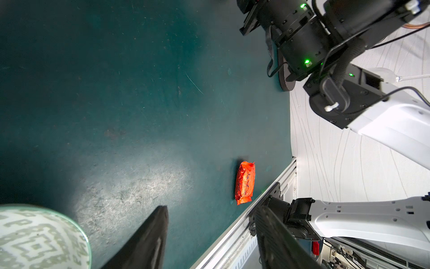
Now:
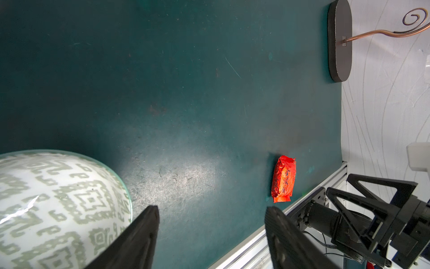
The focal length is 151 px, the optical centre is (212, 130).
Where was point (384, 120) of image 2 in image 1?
[320, 122]
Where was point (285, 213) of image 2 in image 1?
[248, 211]
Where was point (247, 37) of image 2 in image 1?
[207, 55]
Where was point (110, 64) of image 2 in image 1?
[54, 89]
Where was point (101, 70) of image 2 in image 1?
[43, 96]
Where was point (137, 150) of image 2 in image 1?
[93, 179]
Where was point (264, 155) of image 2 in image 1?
[227, 162]
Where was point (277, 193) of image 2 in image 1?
[240, 196]
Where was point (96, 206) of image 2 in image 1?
[43, 252]
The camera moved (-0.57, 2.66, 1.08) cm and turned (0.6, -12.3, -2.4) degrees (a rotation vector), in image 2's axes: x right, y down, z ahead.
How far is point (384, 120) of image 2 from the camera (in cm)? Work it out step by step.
Same point in image 1: (320, 122)
Lens distortion: small
With the camera's turn undone = (320, 122) rotated by (-0.6, 12.3, 2.4) degrees = (379, 128)
Parallax in y = 128 − 120 = 8 px, too small to triangulate
Depth by eye ≈ 47.5 cm
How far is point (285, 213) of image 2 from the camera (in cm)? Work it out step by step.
Same point in image 1: (248, 211)
Lens distortion: small, but non-square pixels can throw off triangulation
Depth by eye ≈ 36.9 cm
